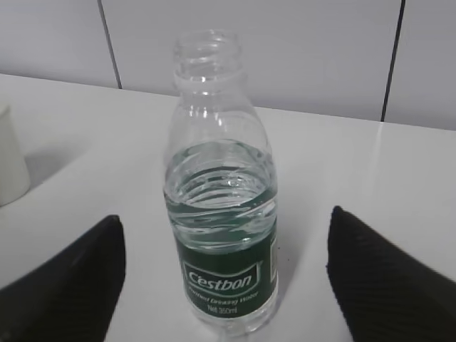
Question: With the bottle near column 221, row 187 as the goal, is the required motion of the matt white paper cup near column 15, row 178 to the left or to the right in the image?
Answer: right

Question: Camera-relative depth: does the bottle near column 221, row 187 move closer or farther to get to the matt white paper cup near column 15, row 178?
Answer: farther

